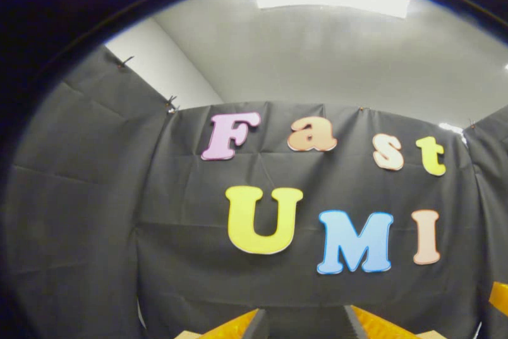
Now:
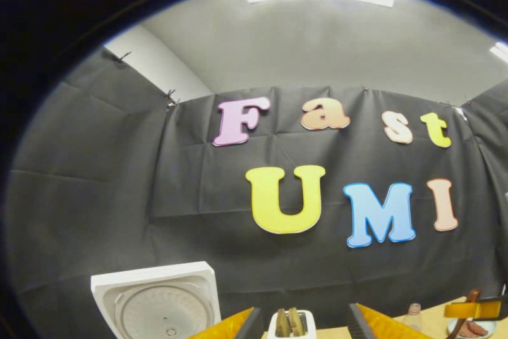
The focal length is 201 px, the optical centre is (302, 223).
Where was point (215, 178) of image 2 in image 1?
[198, 192]
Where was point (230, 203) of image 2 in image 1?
[209, 218]
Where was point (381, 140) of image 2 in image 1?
[368, 165]
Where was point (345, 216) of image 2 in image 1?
[318, 242]
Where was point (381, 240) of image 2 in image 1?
[353, 268]
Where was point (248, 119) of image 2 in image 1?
[237, 135]
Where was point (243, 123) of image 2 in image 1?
[231, 139]
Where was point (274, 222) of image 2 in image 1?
[247, 241]
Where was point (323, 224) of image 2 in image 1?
[295, 247]
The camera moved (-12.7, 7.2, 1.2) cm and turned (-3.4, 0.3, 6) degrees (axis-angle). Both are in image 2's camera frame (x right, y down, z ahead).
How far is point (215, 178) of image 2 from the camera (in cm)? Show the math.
Same point in image 1: (198, 192)
Lens distortion: too large to triangulate
Depth: about 89.0 cm
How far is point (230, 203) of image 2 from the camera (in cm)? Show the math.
Same point in image 1: (209, 218)
Lens distortion: too large to triangulate
Depth: about 88.8 cm
